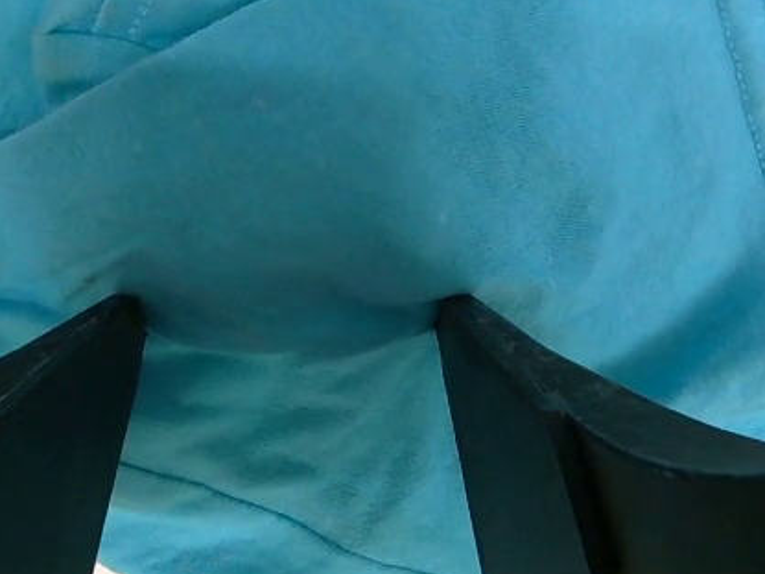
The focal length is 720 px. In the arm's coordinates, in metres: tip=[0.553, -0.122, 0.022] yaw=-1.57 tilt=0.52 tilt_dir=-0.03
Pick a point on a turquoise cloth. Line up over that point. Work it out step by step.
Turquoise cloth: pixel (284, 59)
Where the gripper would land: (284, 306)
Error right in the image ≈ 0.002 m
Error up in the image ≈ 0.051 m
Image right, in the arm's axes = (cos(yaw), sin(yaw)) = (cos(-1.57), sin(-1.57)) = (0.001, -1.000)
Image up, in the arm's axes = (-sin(yaw), cos(yaw)) = (1.000, 0.001)
Move = error right * image right + error up * image up = 0.002 * (0.001, -1.000) + 0.051 * (1.000, 0.001) = (0.051, -0.002) m
New position = tip + move = (0.553, -0.122) + (0.051, -0.002) = (0.604, -0.124) m
Length of the move = sqrt(0.051^2 + (-0.002)^2) = 0.051 m
Lined up before moving (within 0.02 m)? 0.051 >= 0.02, so no
